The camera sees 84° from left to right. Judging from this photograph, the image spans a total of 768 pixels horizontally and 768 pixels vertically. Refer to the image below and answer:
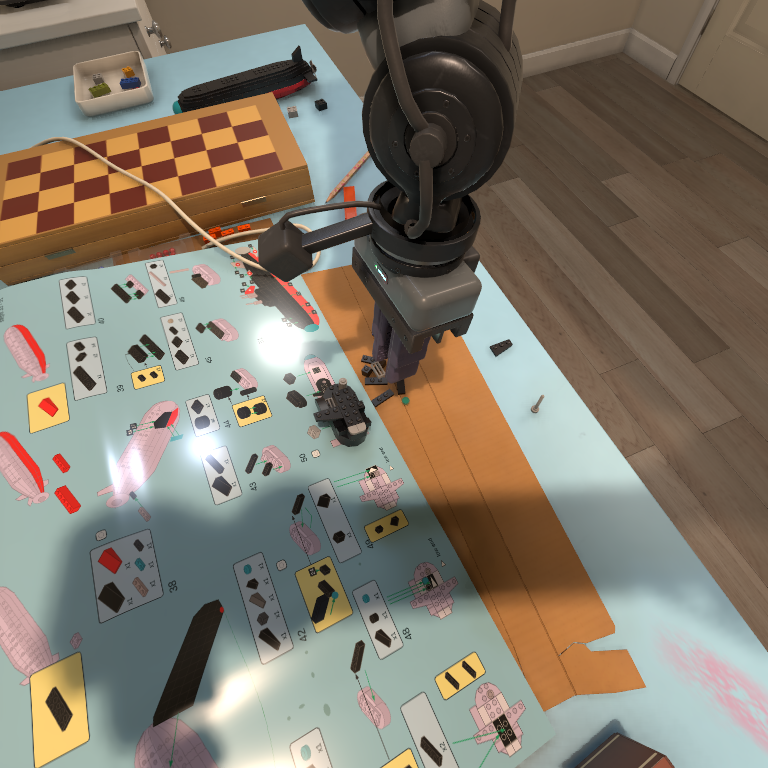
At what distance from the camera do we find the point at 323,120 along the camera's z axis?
2.300 feet

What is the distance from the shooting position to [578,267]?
1.508 meters

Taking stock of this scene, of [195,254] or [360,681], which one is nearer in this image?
[360,681]

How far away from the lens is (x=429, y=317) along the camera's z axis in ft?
0.874

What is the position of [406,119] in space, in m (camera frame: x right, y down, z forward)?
(0.010, -0.115, 0.185)

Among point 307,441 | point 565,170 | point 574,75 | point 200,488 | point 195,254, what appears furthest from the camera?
point 574,75

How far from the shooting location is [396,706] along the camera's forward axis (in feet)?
0.957

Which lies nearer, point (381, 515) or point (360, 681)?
point (360, 681)

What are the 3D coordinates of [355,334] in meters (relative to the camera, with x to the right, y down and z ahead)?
(-0.032, -0.055, 0.476)

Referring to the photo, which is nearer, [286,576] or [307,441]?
[286,576]

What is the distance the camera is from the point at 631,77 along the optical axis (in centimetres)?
213.4

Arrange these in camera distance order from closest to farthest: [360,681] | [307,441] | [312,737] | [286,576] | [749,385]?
[312,737] → [360,681] → [286,576] → [307,441] → [749,385]

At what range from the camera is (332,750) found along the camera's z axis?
274mm

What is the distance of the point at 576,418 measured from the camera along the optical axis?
1.367 feet

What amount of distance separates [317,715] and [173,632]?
11.4 cm

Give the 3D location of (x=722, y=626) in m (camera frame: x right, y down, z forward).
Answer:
(0.259, 0.186, 0.325)

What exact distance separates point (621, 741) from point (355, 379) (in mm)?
345

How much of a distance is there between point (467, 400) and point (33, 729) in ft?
1.300

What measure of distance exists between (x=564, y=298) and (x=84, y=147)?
1.335 meters

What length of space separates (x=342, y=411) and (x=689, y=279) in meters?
1.576

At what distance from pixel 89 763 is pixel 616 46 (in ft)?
10.291

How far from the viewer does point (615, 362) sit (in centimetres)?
130.6

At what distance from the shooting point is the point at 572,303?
1.428 meters
